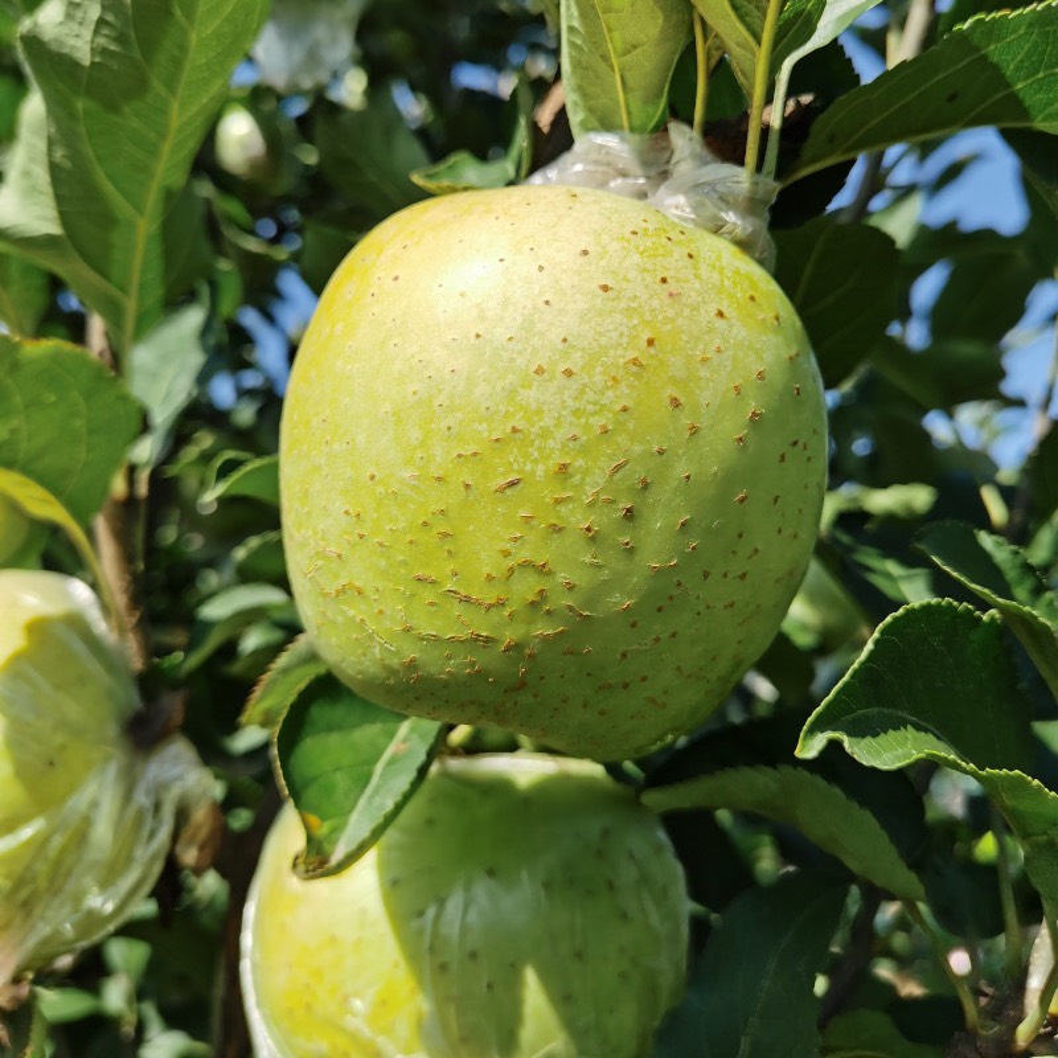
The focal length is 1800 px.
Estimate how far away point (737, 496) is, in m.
0.260
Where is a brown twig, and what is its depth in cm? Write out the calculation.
Location: (122, 532)
Edges: (93, 312), (138, 672)
Size in the image = sqrt((138 - 93)^2 + (672 - 312)^2) = 363 px
True size ≈ 7.8 cm
Depth = focal length * true size / size in the image = 1800 * 7.8 / 363 = 38.7 cm
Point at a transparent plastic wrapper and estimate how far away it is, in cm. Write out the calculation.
Location: (673, 183)
Edges: (570, 148), (766, 214)
Size in the image = sqrt((766 - 570)^2 + (214 - 148)^2) = 207 px
True size ≈ 3.3 cm
Depth = focal length * true size / size in the image = 1800 * 3.3 / 207 = 28.7 cm
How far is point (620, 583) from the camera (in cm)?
25.7
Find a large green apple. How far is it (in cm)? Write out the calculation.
Location: (550, 468)
Edges: (523, 187), (574, 750)
Size in the image = sqrt((574 - 523)^2 + (750 - 187)^2) = 565 px
True size ≈ 8.2 cm
Depth = focal length * true size / size in the image = 1800 * 8.2 / 565 = 26.1 cm
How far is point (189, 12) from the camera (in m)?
0.311
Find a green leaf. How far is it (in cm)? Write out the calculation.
Location: (802, 813)
Edges: (651, 790), (921, 882)
Size in the image = sqrt((921 - 651)^2 + (882 - 790)^2) = 285 px
True size ≈ 4.7 cm
Depth = focal length * true size / size in the image = 1800 * 4.7 / 285 = 29.7 cm
